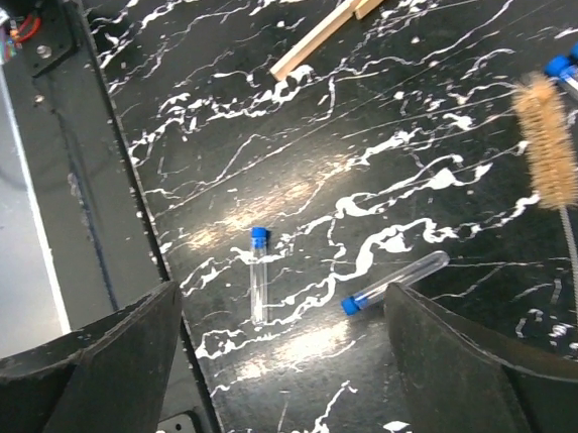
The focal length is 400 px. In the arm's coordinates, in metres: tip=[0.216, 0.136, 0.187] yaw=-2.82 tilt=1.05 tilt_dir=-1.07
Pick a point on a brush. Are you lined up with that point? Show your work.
Brush: pixel (537, 101)
Going straight down, the gripper lands at: (350, 295)
Gap right in the image ≈ 0.139 m
Gap up in the image ≈ 0.133 m
Image right, in the arm's axes = (cos(yaw), sin(yaw)) = (cos(-2.82), sin(-2.82)) = (-0.949, -0.316)
Image up, in the arm's axes = (-sin(yaw), cos(yaw)) = (0.316, -0.949)
Move = gap right × image right + gap up × image up = 0.139 × (-0.949, -0.316) + 0.133 × (0.316, -0.949) = (-0.090, -0.170) m
New position = tip + move = (0.216, 0.136) + (-0.090, -0.170) = (0.126, -0.034) m
Length of the move = √((-0.090)² + (-0.170)²) = 0.192 m
Lined up (within 0.02 m)? 0.192 ≥ 0.02, so no
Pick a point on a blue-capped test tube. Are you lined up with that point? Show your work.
Blue-capped test tube: pixel (436, 260)
Going straight down, the gripper lands at: (350, 295)
Gap right in the image ≈ 0.066 m
Gap up in the image ≈ 0.024 m
Image right, in the arm's axes = (cos(yaw), sin(yaw)) = (cos(-2.82), sin(-2.82)) = (-0.949, -0.316)
Image up, in the arm's axes = (-sin(yaw), cos(yaw)) = (0.316, -0.949)
Move = gap right × image right + gap up × image up = 0.066 × (-0.949, -0.316) + 0.024 × (0.316, -0.949) = (-0.055, -0.044) m
New position = tip + move = (0.216, 0.136) + (-0.055, -0.044) = (0.161, 0.092) m
Length of the move = √((-0.055)² + (-0.044)²) = 0.070 m
Lined up (within 0.02 m)? 0.070 ≥ 0.02, so no
